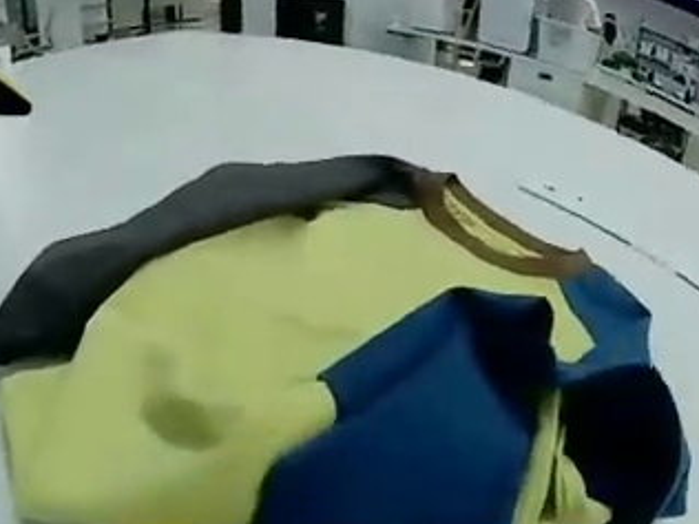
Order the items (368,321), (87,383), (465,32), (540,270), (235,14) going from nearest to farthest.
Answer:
(87,383), (368,321), (540,270), (465,32), (235,14)

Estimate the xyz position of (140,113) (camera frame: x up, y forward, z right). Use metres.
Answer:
(0.196, 0.531, -0.256)

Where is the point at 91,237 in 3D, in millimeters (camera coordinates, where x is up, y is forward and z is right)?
(17, 236, -145)

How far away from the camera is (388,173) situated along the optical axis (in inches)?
14.27

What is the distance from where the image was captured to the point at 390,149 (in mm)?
475

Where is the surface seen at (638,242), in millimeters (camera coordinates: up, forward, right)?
(27, 382, 276)

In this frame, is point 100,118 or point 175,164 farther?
point 100,118

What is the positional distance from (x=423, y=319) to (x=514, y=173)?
0.35 metres

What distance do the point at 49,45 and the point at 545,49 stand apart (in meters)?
5.42

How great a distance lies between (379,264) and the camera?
0.897 feet

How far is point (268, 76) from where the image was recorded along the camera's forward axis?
0.76 m

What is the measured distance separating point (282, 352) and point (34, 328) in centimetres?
11.5

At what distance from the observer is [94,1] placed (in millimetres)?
4575

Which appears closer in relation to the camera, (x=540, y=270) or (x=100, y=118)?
(x=540, y=270)

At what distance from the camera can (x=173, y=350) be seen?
0.16 meters

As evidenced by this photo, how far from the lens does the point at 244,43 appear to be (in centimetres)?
121.1

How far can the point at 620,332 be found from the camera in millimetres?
248

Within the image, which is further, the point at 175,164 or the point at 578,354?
the point at 175,164

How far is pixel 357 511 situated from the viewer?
11.7 cm

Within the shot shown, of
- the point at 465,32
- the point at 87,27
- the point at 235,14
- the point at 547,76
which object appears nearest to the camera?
the point at 547,76

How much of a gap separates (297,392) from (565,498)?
10.3cm

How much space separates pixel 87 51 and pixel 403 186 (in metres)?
1.31

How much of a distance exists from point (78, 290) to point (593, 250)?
367 mm
